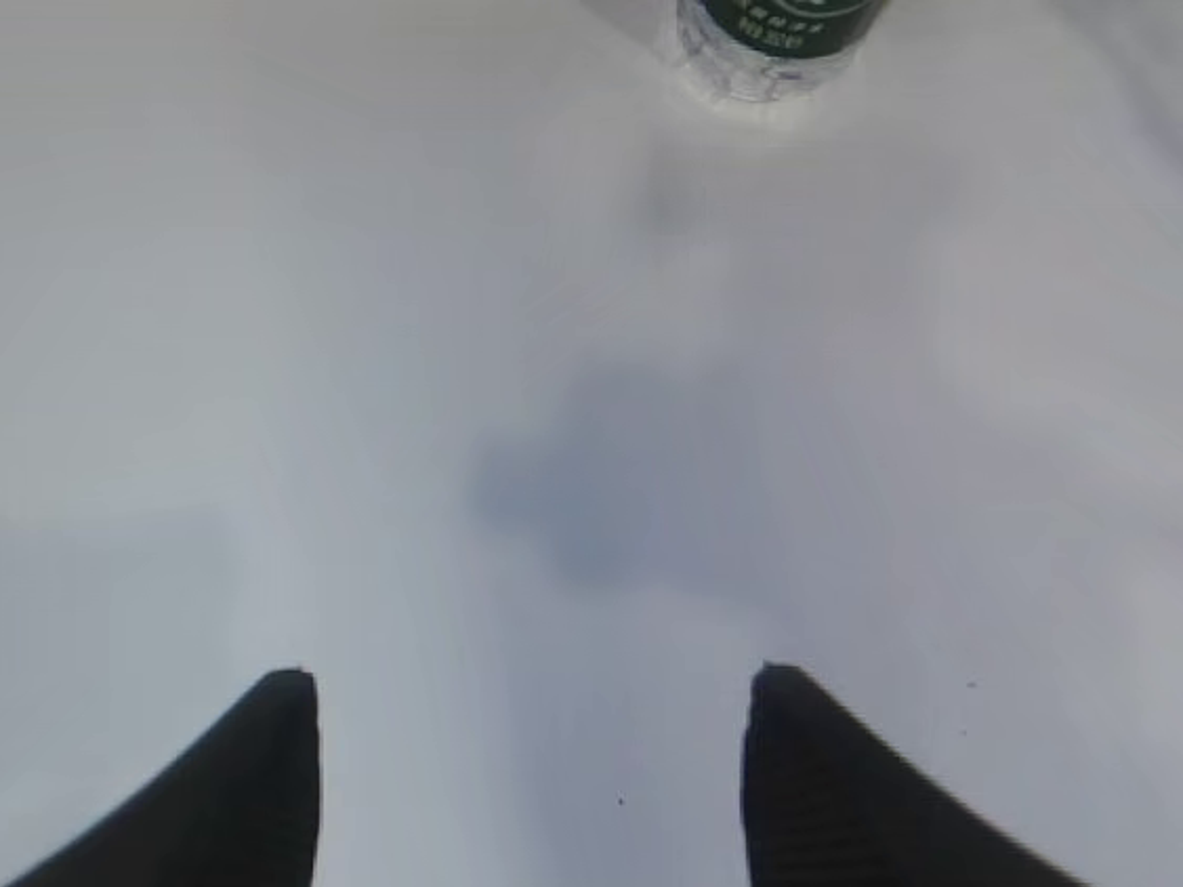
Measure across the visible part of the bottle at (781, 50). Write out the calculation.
True size: about 5.1 cm
Edge pixels: (683, 50), (854, 50)
Size in the image = 854 - 683 = 171 px
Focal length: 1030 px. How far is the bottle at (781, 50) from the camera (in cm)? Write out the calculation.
Depth = focal length * true size / size in the image = 1030 * 5.1 / 171 = 30.7 cm
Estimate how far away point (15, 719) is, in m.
0.272
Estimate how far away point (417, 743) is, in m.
0.280
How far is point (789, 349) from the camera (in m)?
0.313
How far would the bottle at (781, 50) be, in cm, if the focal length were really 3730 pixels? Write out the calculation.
Depth = focal length * true size / size in the image = 3730 * 5.1 / 171 = 111.2 cm
